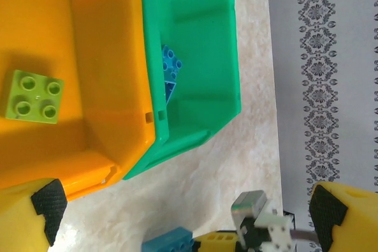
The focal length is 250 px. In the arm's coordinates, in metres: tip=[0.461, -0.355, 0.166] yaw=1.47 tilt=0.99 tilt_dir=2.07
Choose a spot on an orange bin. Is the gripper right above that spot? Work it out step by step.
Orange bin: at (99, 42)
Where the gripper would land: (35, 151)
Offset right in the picture ≈ 0.026 m
Offset up in the picture ≈ 0.079 m
Picture right, in the arm's axes = (cos(yaw), sin(yaw)) = (cos(1.47), sin(1.47)) = (0.101, 0.995)
Picture up, in the arm's axes = (-sin(yaw), cos(yaw)) = (-0.995, 0.101)
Move = offset right * picture right + offset up * picture up = 0.026 * (0.101, 0.995) + 0.079 * (-0.995, 0.101) = (-0.076, 0.034) m
Goal = tip + move = (0.461, -0.355) + (-0.076, 0.034) = (0.385, -0.321) m
Length of the move = sqrt((-0.076)^2 + 0.034^2) = 0.083 m
Lined up (within 0.02 m)? 0.083 >= 0.02, so no
